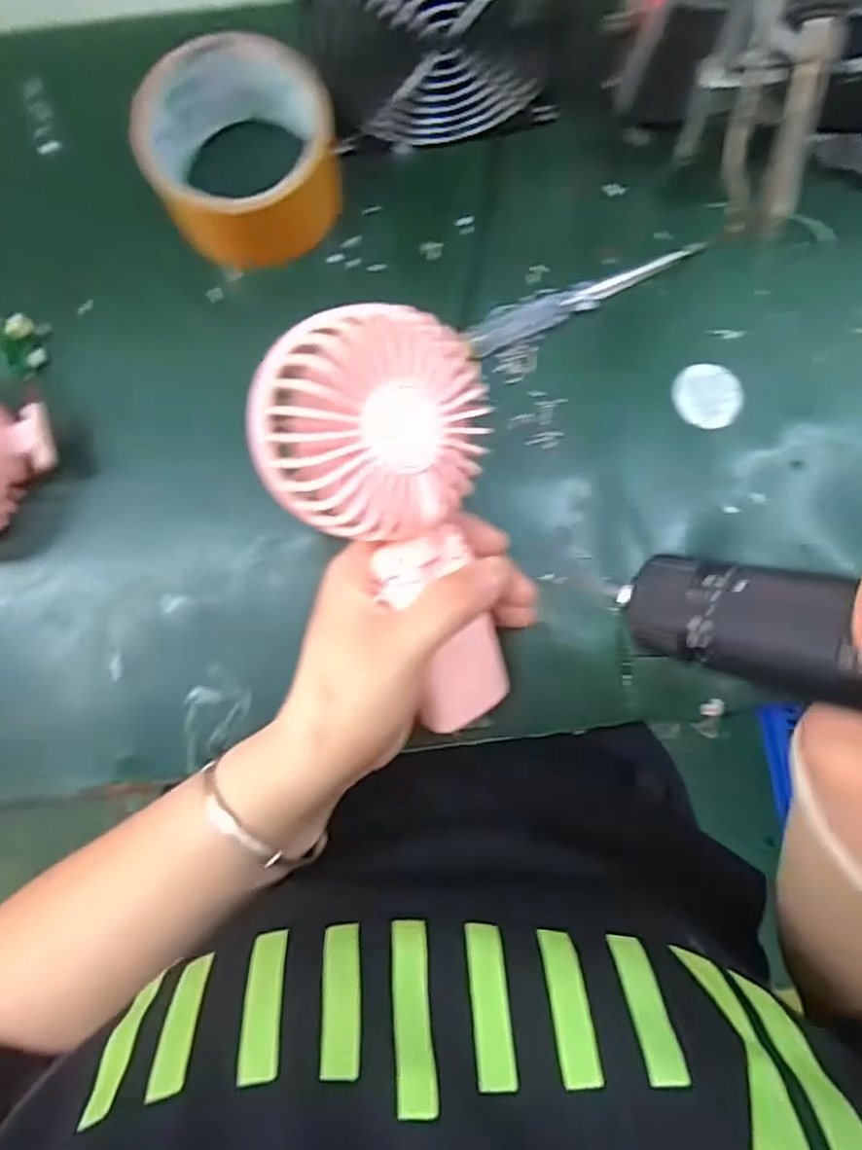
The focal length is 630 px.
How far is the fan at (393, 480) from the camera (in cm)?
26.2
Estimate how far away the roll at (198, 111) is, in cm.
31.7
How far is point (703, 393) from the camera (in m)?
0.326
